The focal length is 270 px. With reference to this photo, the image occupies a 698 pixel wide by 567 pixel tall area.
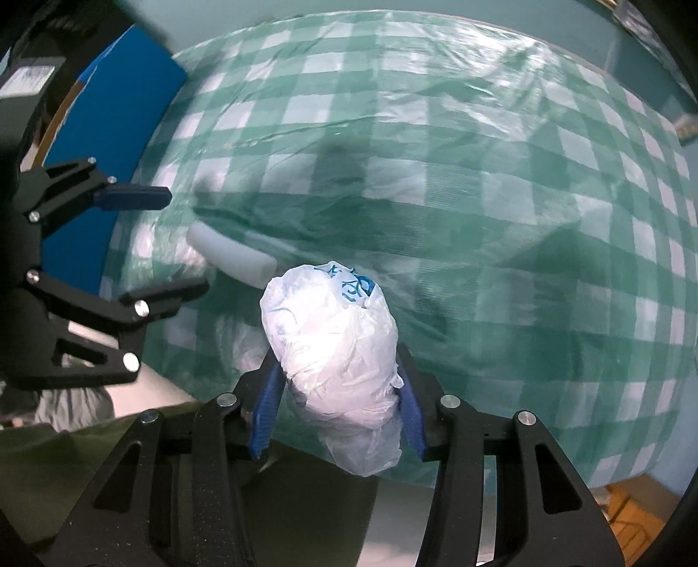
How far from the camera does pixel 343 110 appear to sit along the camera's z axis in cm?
15.5

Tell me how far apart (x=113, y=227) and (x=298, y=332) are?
0.855 feet

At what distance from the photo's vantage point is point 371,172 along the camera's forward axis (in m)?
0.145

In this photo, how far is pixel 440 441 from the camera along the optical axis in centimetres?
6.2

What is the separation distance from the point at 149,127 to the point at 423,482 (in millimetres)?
392

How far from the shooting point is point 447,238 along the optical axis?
0.131 meters

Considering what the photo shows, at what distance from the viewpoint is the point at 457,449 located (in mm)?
54

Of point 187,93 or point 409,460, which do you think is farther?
point 187,93

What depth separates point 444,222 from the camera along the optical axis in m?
0.133

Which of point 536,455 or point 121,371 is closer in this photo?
point 536,455

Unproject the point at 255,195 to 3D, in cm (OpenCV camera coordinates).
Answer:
(-5.3, -5.6, 16.2)

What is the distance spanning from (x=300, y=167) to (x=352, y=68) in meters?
0.099

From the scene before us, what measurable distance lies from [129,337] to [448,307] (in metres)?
0.154

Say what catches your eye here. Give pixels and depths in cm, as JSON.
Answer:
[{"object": "crumpled white bag", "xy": [336, 349], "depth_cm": 8.4}]

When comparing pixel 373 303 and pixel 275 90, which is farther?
pixel 275 90

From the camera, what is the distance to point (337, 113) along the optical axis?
0.156m

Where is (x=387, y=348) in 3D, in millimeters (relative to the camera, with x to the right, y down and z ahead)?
(17, 23, 91)

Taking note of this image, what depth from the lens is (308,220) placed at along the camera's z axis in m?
0.151
